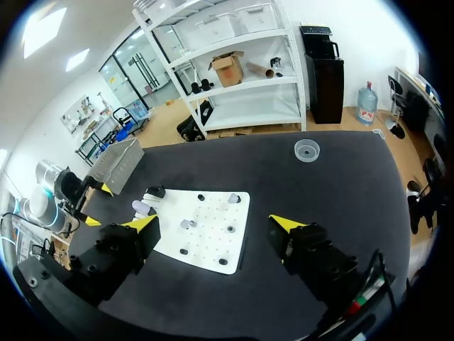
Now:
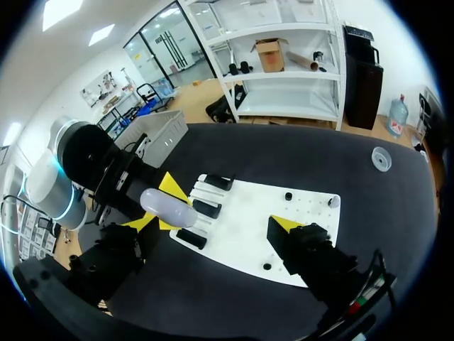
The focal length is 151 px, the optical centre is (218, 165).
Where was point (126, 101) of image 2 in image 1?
[104, 125]
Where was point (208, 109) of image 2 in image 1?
[178, 127]
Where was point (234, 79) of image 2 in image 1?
[197, 98]
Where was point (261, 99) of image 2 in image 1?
[227, 112]
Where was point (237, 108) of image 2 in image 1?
[204, 124]
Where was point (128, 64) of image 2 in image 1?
[104, 88]
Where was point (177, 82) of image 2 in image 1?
[152, 102]
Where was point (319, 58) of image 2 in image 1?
[277, 64]
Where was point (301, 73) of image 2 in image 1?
[258, 82]
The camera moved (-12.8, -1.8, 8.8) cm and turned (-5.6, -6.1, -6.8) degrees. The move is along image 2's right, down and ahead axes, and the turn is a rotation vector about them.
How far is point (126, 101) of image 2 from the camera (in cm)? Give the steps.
Match in image 1: (104, 125)
Lens distortion: too large to triangulate
Depth: about 339.3 cm
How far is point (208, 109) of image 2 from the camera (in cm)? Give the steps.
Match in image 1: (178, 127)
Lens distortion: small
Corrected for the turn = (178, 127) rotated by (5.6, 6.1, 6.8) degrees = (199, 108)
Parallax in x = 199 - 208 = -9 px, too small to triangulate
Depth: about 195.9 cm
